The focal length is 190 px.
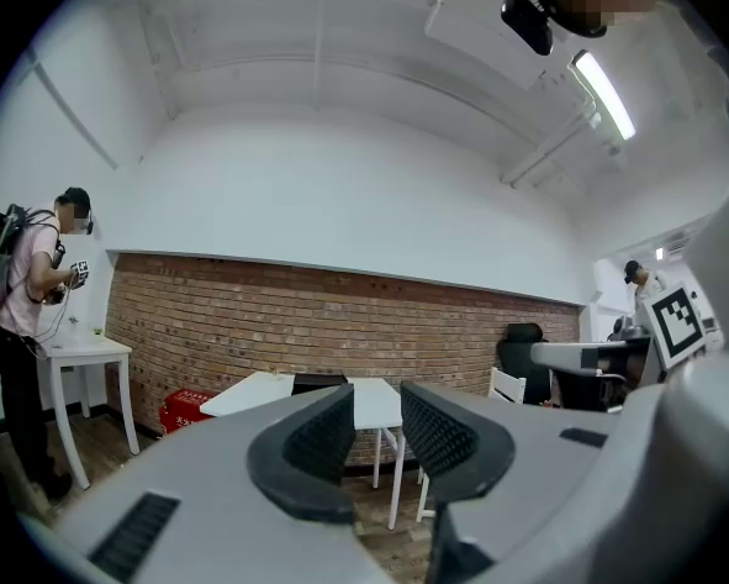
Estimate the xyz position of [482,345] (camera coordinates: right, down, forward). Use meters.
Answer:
(0.963, 0.442, 1.328)

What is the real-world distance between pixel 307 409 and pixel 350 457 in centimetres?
142.8

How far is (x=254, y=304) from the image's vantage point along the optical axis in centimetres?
109.5

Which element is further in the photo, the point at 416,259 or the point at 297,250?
the point at 416,259

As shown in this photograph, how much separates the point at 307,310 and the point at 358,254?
0.472 m

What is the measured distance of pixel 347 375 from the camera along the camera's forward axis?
1.117 m

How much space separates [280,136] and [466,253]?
1.797 m

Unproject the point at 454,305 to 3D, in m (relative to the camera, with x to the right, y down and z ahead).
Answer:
(0.697, 0.108, 1.346)

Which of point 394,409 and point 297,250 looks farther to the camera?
point 297,250

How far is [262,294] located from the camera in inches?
43.89

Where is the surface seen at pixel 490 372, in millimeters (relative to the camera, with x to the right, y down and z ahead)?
(1040, 679, 1296)

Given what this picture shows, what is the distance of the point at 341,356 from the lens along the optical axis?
1.134 m

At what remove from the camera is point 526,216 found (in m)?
1.613

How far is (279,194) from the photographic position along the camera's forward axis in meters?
1.108

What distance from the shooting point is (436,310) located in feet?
4.296

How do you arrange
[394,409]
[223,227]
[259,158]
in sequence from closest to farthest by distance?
[394,409]
[223,227]
[259,158]

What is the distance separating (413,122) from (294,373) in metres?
2.467

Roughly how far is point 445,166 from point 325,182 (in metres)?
1.169

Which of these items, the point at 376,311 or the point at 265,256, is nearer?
the point at 265,256

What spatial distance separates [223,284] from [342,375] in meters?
0.958

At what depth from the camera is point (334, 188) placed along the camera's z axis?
3.898 feet

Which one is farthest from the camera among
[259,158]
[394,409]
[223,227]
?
[259,158]

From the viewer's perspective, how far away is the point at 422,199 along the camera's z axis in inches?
51.83
